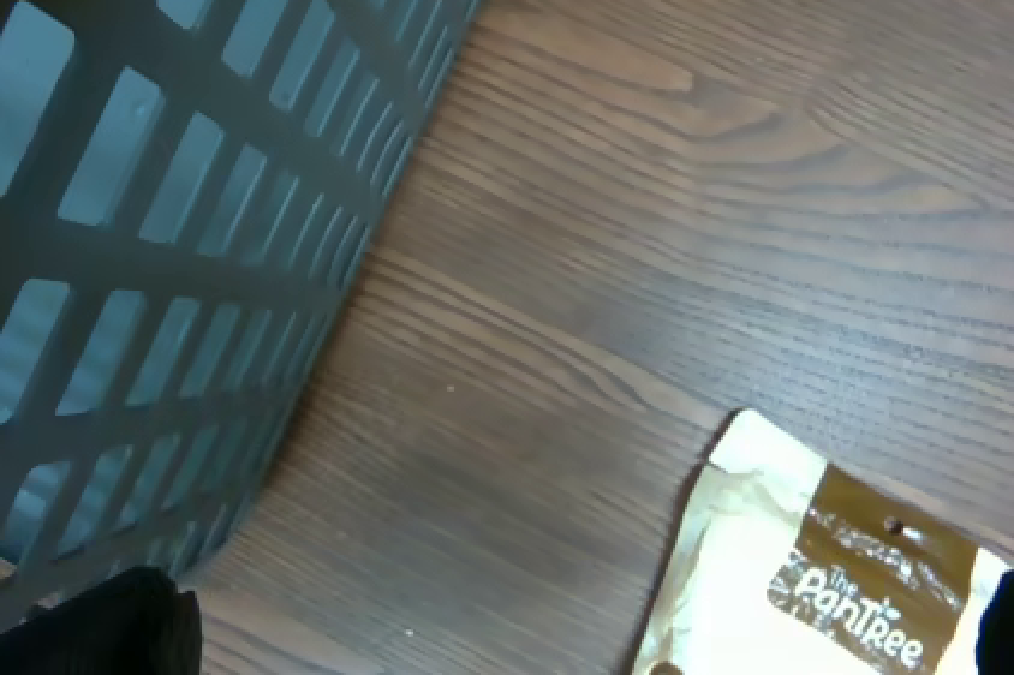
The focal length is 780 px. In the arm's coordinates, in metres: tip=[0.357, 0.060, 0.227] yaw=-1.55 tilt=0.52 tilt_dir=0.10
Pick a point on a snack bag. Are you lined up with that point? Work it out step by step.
Snack bag: pixel (806, 654)
Going straight down, the gripper lands at: (585, 453)
Error right in the picture ≈ 0.086 m
Error up in the picture ≈ -0.076 m
Picture right, in the arm's axes = (cos(yaw), sin(yaw)) = (cos(-1.55), sin(-1.55)) = (0.021, -1.000)
Picture up, in the arm's axes = (-sin(yaw), cos(yaw)) = (1.000, 0.021)
Move = error right × picture right + error up × picture up = 0.086 × (0.021, -1.000) + (-0.076) × (1.000, 0.021) = (-0.074, -0.088) m
New position = tip + move = (0.357, 0.060) + (-0.074, -0.088) = (0.283, -0.028) m
Length of the move = √((-0.074)² + (-0.088)²) = 0.115 m
Lined up (within 0.02 m)? 0.115 ≥ 0.02, so no
